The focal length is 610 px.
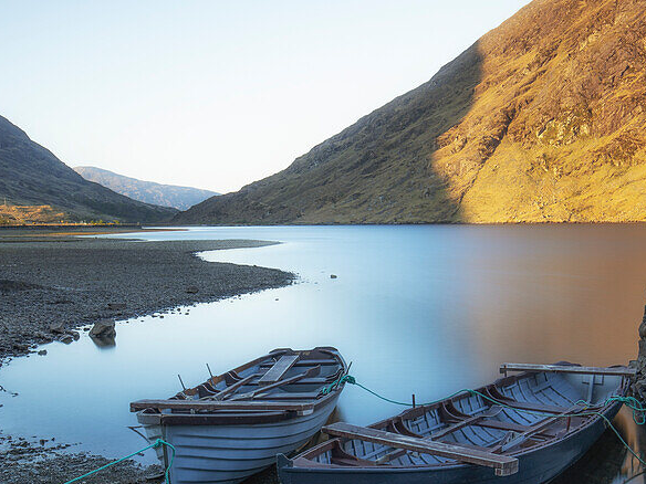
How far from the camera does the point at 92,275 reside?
127ft

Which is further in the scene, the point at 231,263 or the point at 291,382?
the point at 231,263

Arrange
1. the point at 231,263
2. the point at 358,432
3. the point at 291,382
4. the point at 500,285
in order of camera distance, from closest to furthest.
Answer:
the point at 358,432 < the point at 291,382 < the point at 500,285 < the point at 231,263

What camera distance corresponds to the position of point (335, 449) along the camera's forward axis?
801cm

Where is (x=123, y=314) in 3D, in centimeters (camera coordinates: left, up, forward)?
(824, -306, 2532)

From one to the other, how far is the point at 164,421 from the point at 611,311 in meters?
26.5

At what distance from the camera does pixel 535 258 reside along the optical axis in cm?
5812

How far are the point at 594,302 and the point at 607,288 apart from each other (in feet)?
17.3

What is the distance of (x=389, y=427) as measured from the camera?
9.35m

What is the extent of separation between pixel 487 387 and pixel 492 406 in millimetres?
461

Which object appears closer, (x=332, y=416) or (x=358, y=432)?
(x=358, y=432)

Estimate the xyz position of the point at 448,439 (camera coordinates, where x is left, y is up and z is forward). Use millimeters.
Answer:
(-2057, -3234, 9588)

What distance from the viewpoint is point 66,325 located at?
2246 centimetres

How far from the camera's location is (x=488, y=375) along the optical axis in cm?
1820

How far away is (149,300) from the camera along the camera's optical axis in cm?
2937

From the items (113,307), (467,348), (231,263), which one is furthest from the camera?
(231,263)

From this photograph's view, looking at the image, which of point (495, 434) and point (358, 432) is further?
point (495, 434)

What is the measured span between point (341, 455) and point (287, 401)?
116 inches

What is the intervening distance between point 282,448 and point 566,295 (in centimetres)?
2933

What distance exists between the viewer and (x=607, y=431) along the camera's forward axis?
11.8 meters

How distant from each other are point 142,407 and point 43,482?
2.41 metres

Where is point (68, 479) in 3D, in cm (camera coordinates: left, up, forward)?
(408, -382, 958)

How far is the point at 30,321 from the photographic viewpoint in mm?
22449
